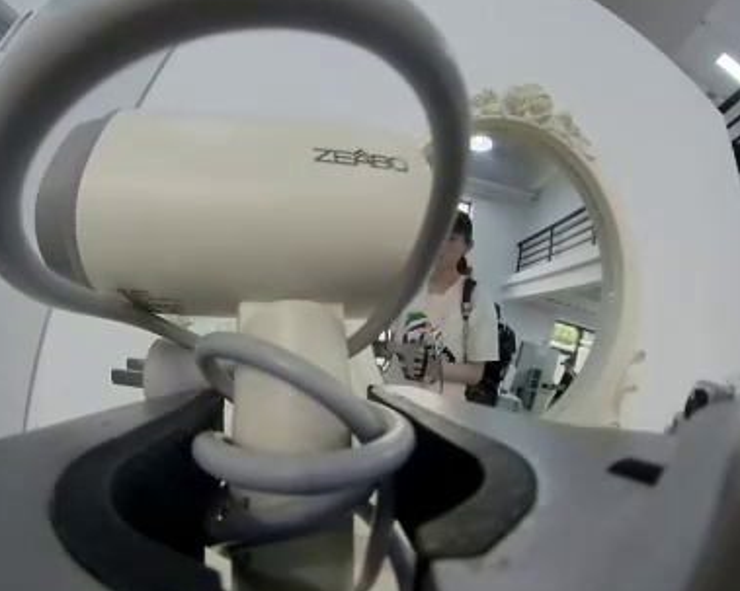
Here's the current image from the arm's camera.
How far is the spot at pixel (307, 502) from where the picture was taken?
I'd estimate 2.7 in.
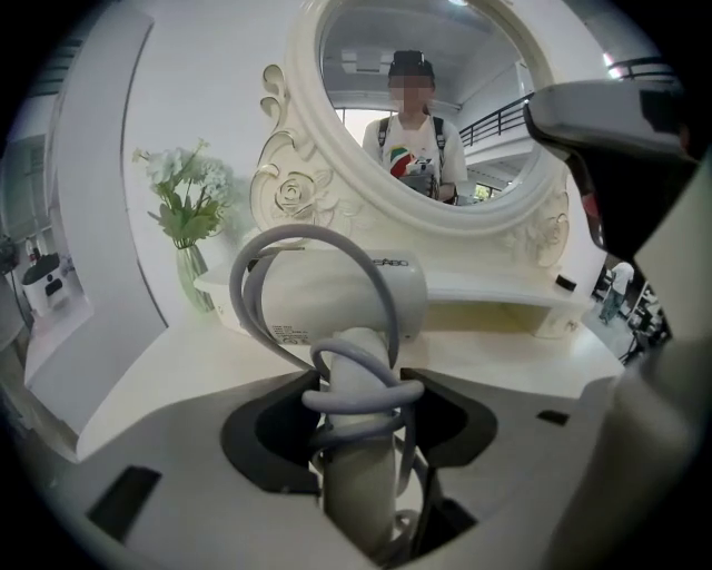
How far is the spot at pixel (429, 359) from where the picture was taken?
I'd estimate 8.5 in.
